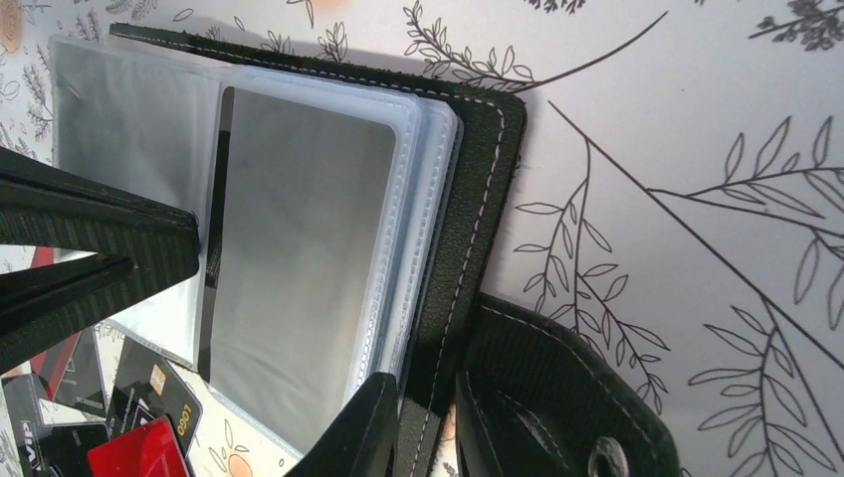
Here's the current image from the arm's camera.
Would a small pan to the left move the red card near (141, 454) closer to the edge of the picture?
no
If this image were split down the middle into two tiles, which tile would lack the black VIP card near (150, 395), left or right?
right
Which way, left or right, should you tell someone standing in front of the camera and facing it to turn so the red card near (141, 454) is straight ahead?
right
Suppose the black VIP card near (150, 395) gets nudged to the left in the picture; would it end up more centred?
no
